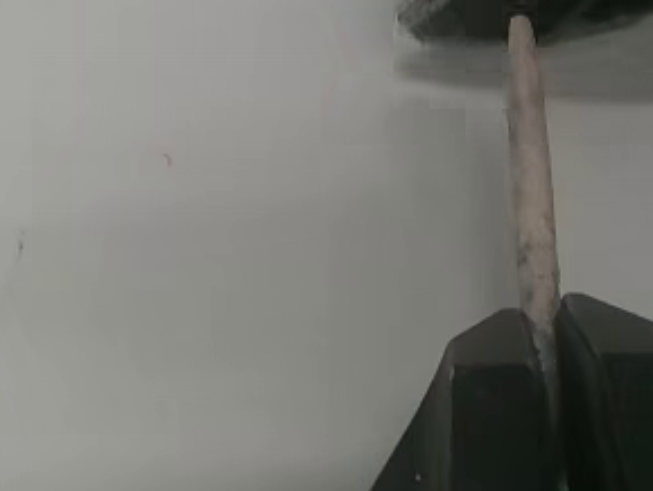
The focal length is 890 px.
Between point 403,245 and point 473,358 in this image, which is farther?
point 403,245

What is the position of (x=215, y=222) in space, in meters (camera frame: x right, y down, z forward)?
(-0.014, -0.003, 0.120)

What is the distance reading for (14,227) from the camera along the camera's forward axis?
0.12 m

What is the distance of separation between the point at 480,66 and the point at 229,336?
50 millimetres

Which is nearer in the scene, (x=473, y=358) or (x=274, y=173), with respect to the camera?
(x=473, y=358)

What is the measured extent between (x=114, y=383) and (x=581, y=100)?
70 mm

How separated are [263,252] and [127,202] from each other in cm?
2.1

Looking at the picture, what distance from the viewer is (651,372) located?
0.237ft

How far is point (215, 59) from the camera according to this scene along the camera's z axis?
131 mm

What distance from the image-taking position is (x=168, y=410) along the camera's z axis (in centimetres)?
11.0

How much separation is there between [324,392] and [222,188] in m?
0.03

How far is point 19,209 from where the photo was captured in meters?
0.13

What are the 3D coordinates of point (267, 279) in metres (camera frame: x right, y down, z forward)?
(-0.007, 0.004, 0.115)

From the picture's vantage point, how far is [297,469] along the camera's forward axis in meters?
0.10

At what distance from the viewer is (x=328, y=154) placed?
4.76 inches

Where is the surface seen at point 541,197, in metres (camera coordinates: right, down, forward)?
(0.025, -0.006, 0.103)

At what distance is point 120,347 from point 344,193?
1.33 inches

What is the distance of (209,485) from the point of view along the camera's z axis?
10.5 centimetres

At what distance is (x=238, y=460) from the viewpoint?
0.346ft

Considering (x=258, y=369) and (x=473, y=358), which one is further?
(x=258, y=369)
